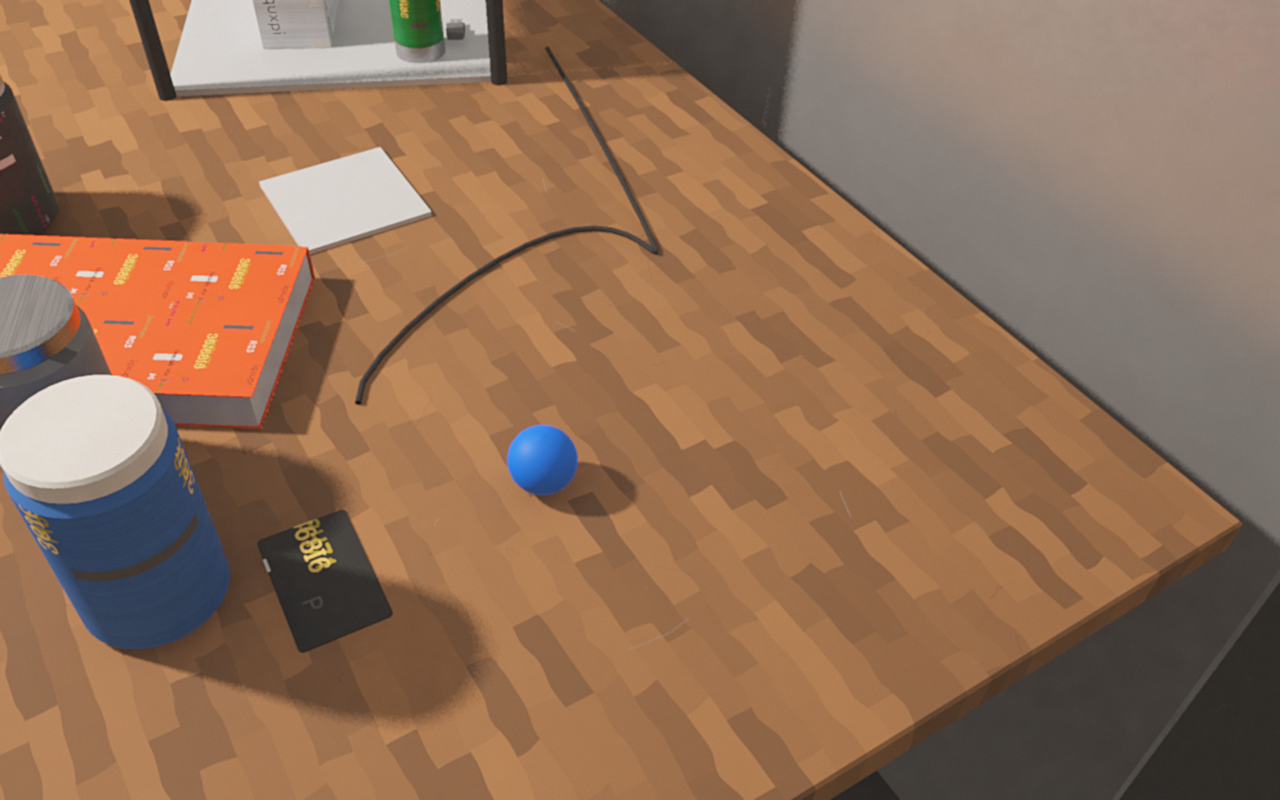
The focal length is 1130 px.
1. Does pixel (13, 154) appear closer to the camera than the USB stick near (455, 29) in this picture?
Yes
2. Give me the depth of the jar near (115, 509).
531mm
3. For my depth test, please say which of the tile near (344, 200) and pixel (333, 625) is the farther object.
The tile near (344, 200)
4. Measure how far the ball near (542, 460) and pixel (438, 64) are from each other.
529mm
